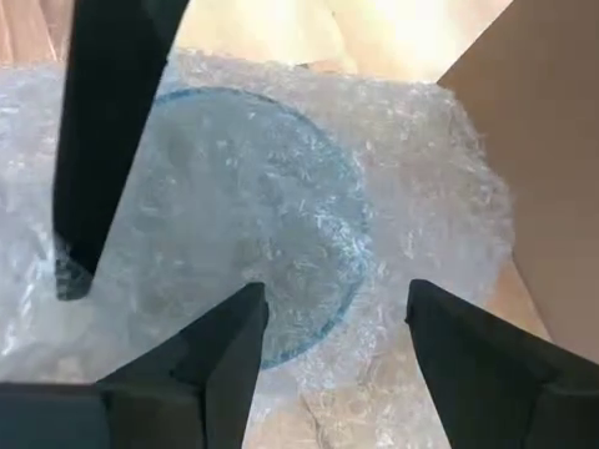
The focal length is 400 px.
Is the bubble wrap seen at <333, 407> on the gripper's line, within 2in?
No
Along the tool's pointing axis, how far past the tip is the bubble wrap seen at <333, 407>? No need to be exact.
3in or so.
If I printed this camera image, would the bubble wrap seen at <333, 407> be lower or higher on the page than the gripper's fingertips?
The bubble wrap seen at <333, 407> is lower in the camera image.
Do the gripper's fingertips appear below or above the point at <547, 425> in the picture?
The gripper's fingertips appear above the point at <547, 425> in the picture.
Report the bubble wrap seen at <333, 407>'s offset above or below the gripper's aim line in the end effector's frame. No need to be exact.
It's 4in down in the gripper's frame.
